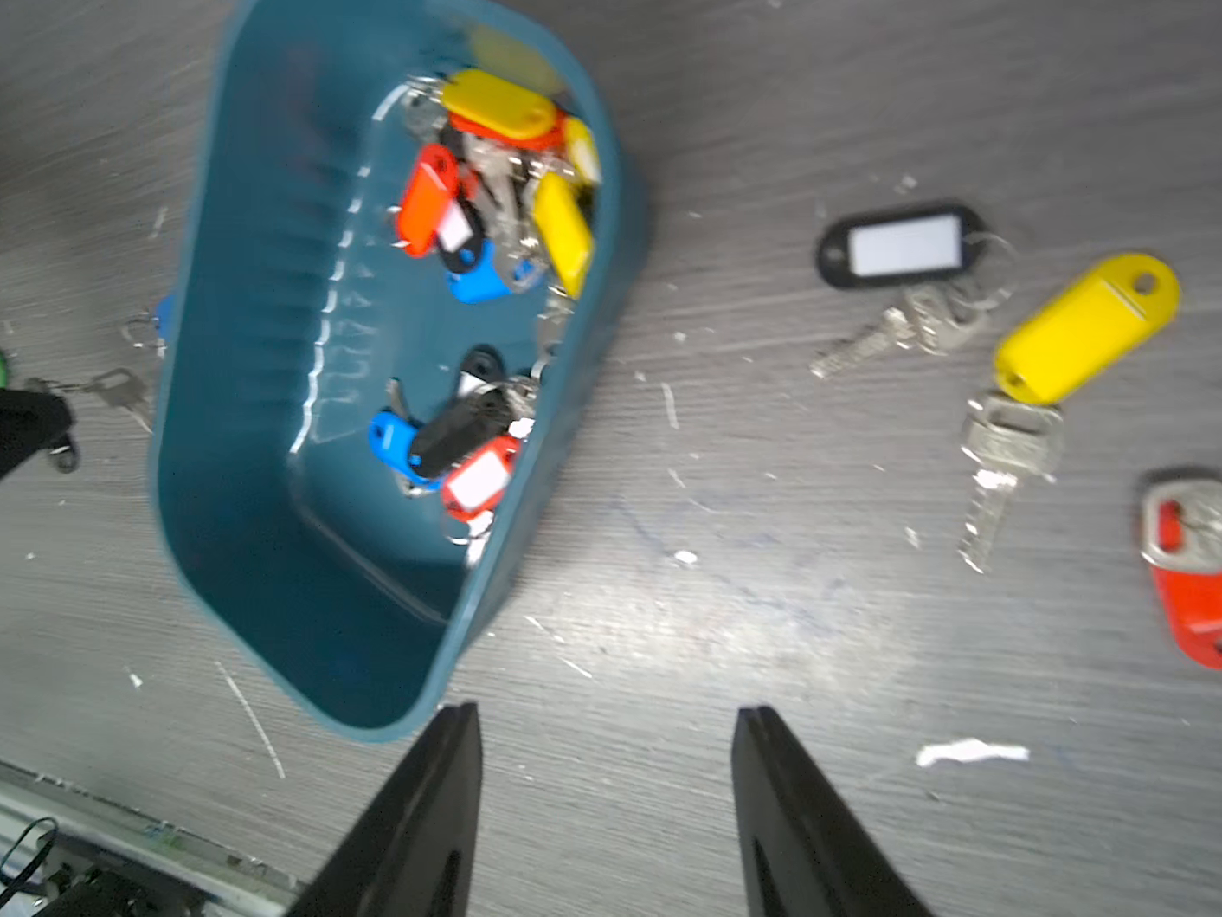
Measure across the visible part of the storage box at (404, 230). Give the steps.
Real span ≈ 24.8 cm
Edges: (240, 643), (494, 4)
Apparent span = sqrt((494 - 240)^2 + (643 - 4)^2) = 688 px
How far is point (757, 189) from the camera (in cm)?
20.4
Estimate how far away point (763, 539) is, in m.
0.22
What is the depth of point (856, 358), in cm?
19.9
